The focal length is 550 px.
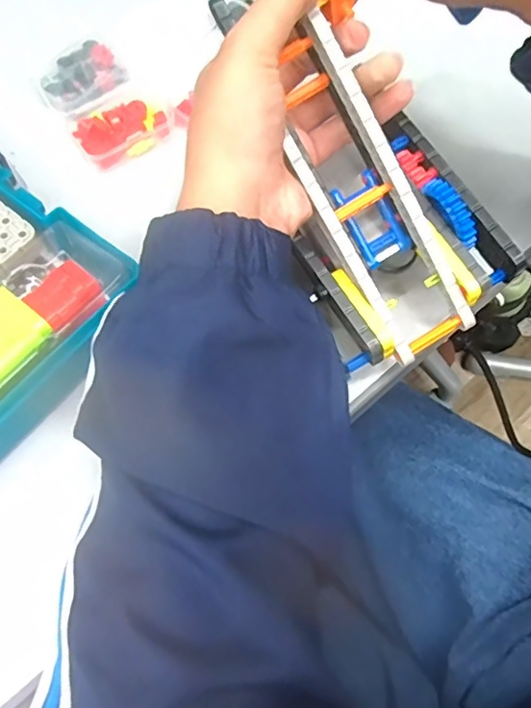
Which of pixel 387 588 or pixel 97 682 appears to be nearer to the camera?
pixel 97 682

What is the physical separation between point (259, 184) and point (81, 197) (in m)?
0.162

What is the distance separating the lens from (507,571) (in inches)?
14.11

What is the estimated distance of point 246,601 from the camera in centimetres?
19.4

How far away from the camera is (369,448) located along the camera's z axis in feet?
1.345

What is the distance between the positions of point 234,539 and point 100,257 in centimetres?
15.6

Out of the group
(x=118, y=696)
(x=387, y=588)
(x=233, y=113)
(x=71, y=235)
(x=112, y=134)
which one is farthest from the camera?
(x=387, y=588)

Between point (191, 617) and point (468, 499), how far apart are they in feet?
0.861

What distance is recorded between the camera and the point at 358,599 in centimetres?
41.8

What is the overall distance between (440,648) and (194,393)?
0.968 feet

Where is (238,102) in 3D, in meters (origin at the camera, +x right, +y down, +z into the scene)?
(-0.011, -0.103, 0.223)

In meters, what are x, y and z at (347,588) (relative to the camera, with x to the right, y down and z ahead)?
(0.063, 0.180, 0.421)

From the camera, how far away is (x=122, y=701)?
0.177 m

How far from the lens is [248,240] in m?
0.222

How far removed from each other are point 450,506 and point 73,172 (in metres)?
0.341

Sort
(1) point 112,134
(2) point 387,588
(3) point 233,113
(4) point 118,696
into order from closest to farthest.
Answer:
(4) point 118,696, (3) point 233,113, (1) point 112,134, (2) point 387,588

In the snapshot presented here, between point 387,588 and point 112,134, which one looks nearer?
point 112,134

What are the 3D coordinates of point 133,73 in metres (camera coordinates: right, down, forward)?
(-0.091, -0.194, 0.378)

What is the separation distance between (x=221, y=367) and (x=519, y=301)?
0.694m

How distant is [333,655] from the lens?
1.259 ft

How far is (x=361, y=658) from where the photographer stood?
0.386m

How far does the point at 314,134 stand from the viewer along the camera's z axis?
0.282m
